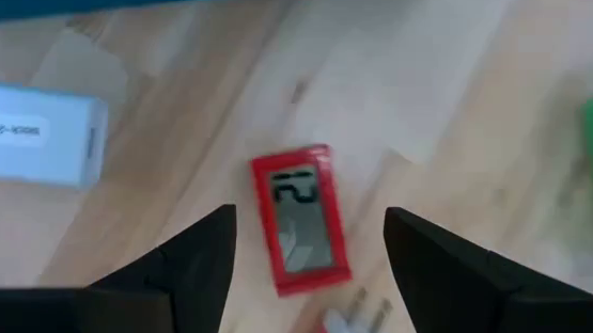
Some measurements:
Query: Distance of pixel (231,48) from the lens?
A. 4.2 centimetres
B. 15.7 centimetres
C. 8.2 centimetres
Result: B.
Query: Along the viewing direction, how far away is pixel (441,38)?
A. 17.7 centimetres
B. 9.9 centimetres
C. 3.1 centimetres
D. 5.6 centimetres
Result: A.
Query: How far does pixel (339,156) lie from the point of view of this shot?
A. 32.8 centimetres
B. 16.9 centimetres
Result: B.
